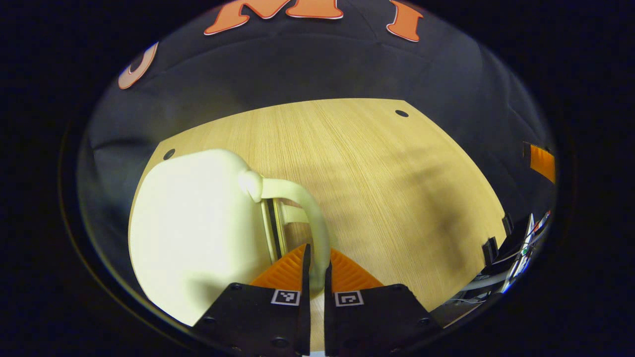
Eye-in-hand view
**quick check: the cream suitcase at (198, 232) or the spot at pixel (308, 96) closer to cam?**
cream suitcase at (198, 232)

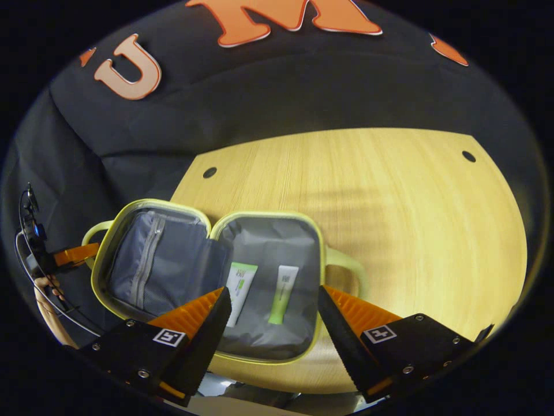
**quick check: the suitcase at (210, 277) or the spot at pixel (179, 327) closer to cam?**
spot at pixel (179, 327)

